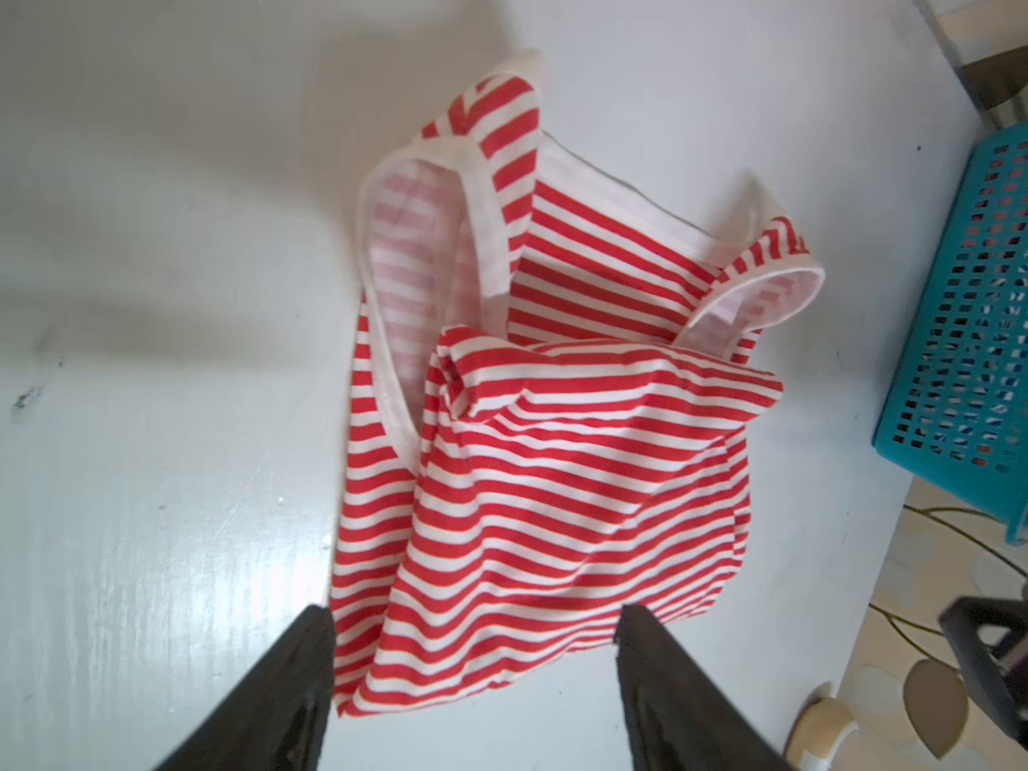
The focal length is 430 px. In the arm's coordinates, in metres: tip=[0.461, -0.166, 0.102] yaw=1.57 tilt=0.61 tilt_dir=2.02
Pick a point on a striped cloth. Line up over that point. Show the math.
Striped cloth: at (545, 496)
Where the gripper would land: (357, 488)
Gap right in the picture ≈ 0.072 m
Gap up in the picture ≈ -0.012 m
Picture right, in the arm's axes = (cos(yaw), sin(yaw)) = (cos(1.57), sin(1.57)) = (0.001, 1.000)
Picture up, in the arm's axes = (-sin(yaw), cos(yaw)) = (-1.000, 0.001)
Move = gap right × picture right + gap up × picture up = 0.072 × (0.001, 1.000) + (-0.012) × (-1.000, 0.001) = (0.012, 0.072) m
Goal = tip + move = (0.461, -0.166) + (0.012, 0.072) = (0.473, -0.094) m
Distance to move = √(0.012² + 0.072²) = 0.073 m
Already lined up (within 0.02 m)? 0.073 ≥ 0.02, so no
